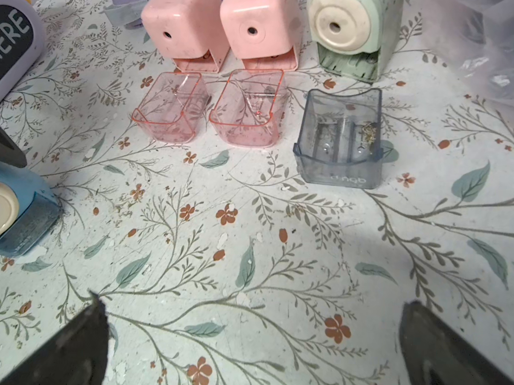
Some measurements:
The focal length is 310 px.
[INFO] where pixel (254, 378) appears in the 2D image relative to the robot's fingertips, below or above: Below.
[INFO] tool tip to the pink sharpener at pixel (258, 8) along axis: 200 millimetres.
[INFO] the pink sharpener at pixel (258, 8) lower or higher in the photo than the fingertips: Higher.
